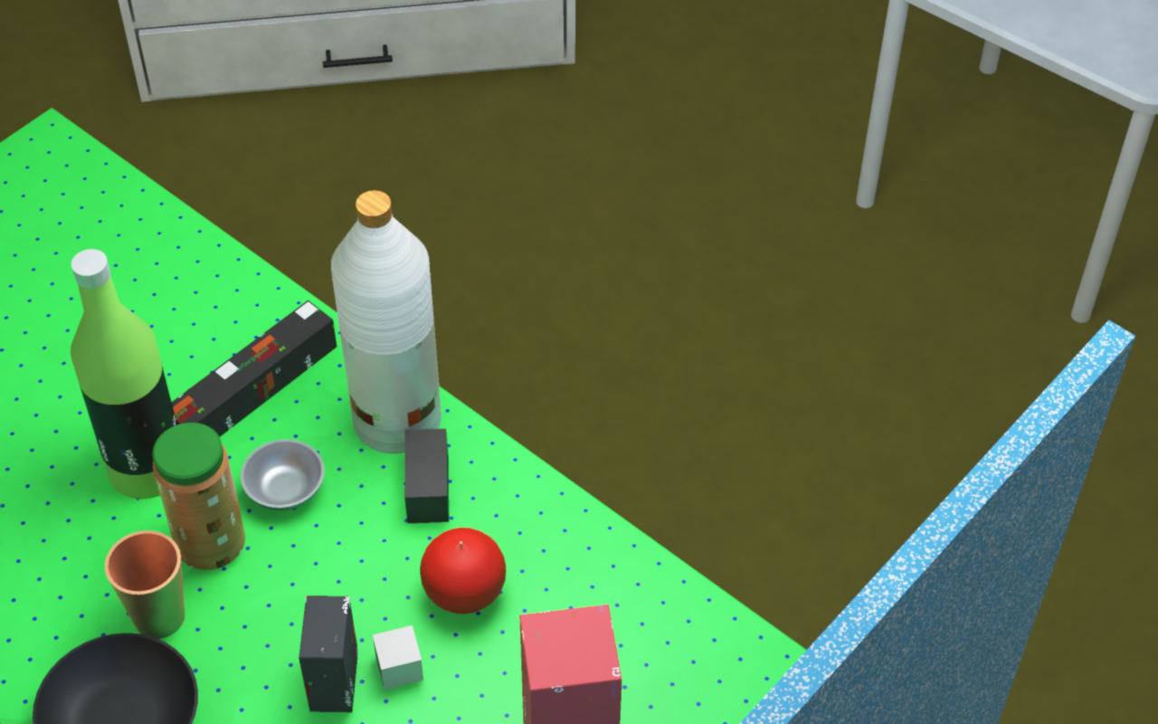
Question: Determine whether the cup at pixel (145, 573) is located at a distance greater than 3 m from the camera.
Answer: no

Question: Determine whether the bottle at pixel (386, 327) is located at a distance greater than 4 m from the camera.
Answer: no

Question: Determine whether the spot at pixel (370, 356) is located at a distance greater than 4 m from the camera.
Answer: no

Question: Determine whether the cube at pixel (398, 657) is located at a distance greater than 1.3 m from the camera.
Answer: yes

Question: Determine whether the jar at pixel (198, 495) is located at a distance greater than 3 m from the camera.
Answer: no

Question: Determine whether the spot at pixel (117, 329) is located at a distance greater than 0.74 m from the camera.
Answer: yes

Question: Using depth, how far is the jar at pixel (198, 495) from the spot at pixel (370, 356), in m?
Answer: roughly 0.20 m

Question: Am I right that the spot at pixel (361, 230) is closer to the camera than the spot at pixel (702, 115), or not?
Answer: yes

